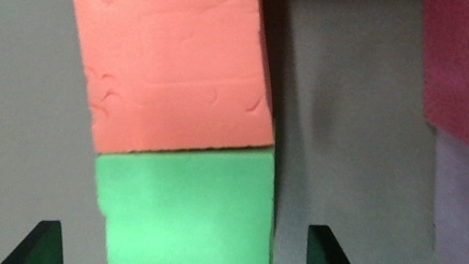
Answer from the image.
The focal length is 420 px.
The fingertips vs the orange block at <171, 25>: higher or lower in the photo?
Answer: Lower.
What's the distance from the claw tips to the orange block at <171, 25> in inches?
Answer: 3.5 inches.
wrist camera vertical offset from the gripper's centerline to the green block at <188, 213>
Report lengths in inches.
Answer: 1.0 inches up.
